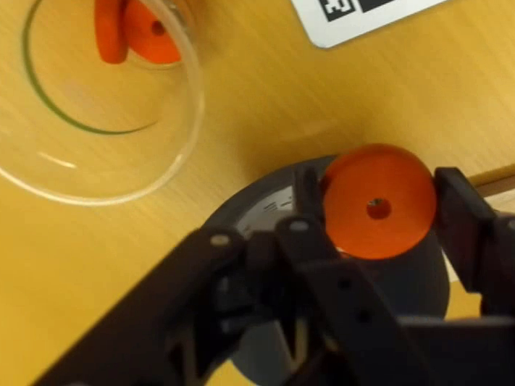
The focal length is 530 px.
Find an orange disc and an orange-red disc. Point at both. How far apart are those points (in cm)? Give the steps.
Orange disc: pixel (377, 185), depth: about 16.0 cm
Orange-red disc: pixel (149, 39), depth: about 25.9 cm
Offset in the image plane: about 11.1 cm
Depth offset = 25.9 - 16.0 = 9.9 cm
Straight-line distance = sqrt(offset in the image plane^2 + depth offset^2) = sqrt(11.1^2 + 9.9^2) = 14.9 cm
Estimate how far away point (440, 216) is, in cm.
16.2
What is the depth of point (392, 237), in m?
0.165
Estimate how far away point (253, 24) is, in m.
0.279
